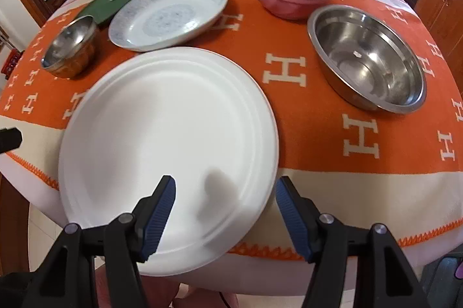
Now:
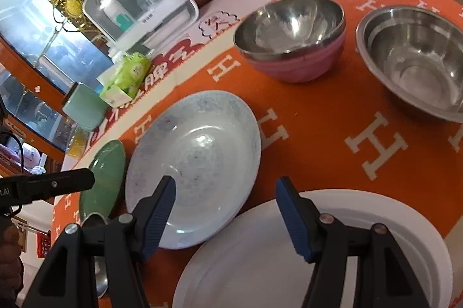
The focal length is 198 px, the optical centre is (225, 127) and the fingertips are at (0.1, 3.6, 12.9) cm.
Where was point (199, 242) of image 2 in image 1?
[137, 50]
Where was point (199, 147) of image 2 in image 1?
[183, 9]
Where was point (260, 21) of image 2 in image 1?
out of view
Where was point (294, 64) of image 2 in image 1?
out of view
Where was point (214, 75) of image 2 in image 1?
out of view
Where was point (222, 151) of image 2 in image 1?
[194, 17]
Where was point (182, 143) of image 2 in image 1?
[175, 3]
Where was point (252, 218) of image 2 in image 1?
[175, 49]
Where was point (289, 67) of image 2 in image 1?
out of view
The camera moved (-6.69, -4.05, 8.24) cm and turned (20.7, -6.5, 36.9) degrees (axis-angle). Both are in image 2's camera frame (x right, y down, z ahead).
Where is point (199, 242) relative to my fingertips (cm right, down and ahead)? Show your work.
Match in image 1: (137, 50)
Lens distortion: too large to triangulate
Depth ≈ 13.6 cm
Right of the camera ≈ -2.0 cm
Down from the camera ≈ 9.0 cm
Offset = (right, down, depth) − fingertips = (-2.0, 9.0, 13.6) − (0.1, 3.6, 12.9) = (-2.1, 5.4, 0.7) cm
Between the fingers? no
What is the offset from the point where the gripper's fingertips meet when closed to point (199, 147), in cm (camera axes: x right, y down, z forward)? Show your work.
Match in image 1: (183, 9)
Lens distortion: too large to triangulate
Depth ≈ 22.2 cm
Right of the camera = (x − centre x) × depth / focal length = (199 − 225) × 22.2 / 198 = -2.9 cm
Down from the camera = (y − centre y) × depth / focal length = (147 − 127) × 22.2 / 198 = 2.2 cm
Offset = (right, down, depth) − fingertips = (-2.9, 2.2, 22.2) − (0.1, 3.6, 12.9) = (-3.0, -1.4, 9.3) cm
Between the fingers? no
